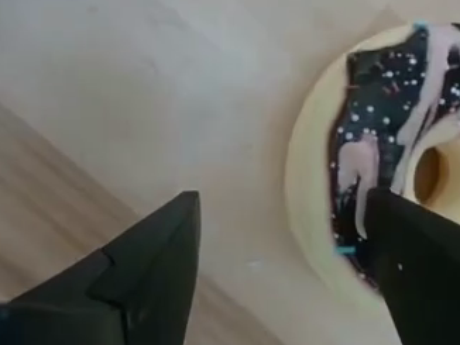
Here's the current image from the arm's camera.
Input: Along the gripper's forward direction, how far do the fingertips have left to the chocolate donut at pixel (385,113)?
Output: About 1.1 cm
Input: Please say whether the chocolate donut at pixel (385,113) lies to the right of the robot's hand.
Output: Yes
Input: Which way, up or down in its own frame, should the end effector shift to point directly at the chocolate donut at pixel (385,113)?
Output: Up
